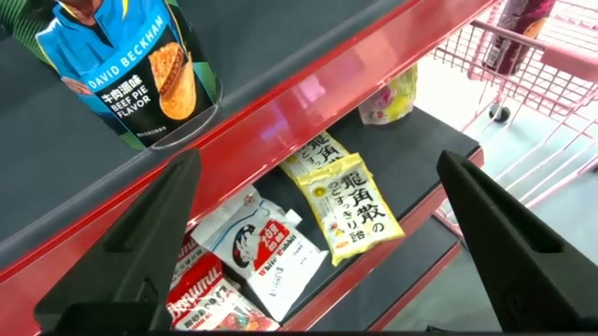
Input: The point at (462,115) is how far from the camera in centimeters?
Output: The depth of the point at (462,115) is 122.2 cm.
Input: What's the distance to the point at (476,243) from the camera position in centimeters?
Output: As far as I can tell, the point at (476,243) is 9.6 cm from the camera.
Input: How far away does the point at (122,286) sit from the point where this was shot in centimeters?
Output: The range from the camera to the point at (122,286) is 7.0 cm.
Input: Which is more close to camera, the point at (206,154) or the point at (208,18)?
Output: Depth-wise, of the point at (206,154) and the point at (208,18), the nearer is the point at (206,154).
Input: Could you estimate how far the point at (246,153) is from the camera in centimeters?
Output: The point at (246,153) is at a depth of 18.3 cm.
